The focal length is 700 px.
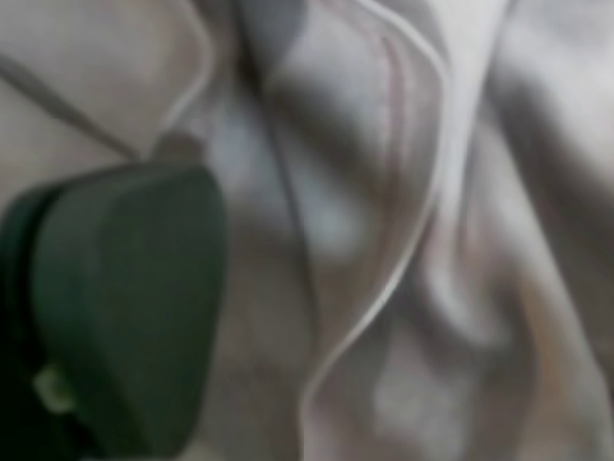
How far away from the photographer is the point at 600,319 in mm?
108

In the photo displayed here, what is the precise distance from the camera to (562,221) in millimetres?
109

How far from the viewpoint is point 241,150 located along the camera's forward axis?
0.391ft

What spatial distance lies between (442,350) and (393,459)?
20mm

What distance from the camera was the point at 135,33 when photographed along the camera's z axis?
124 mm

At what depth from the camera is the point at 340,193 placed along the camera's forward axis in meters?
0.11

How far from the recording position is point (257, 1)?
0.372 ft

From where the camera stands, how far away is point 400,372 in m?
0.12

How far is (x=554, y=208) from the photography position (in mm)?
109

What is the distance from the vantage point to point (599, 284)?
4.21 inches

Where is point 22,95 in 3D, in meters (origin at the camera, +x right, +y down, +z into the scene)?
(-0.047, -0.023, 0.136)

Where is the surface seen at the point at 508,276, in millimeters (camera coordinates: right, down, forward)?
(32, 7, 107)

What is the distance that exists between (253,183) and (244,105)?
1.3 cm

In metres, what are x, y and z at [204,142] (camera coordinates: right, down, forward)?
(-0.015, -0.014, 0.120)
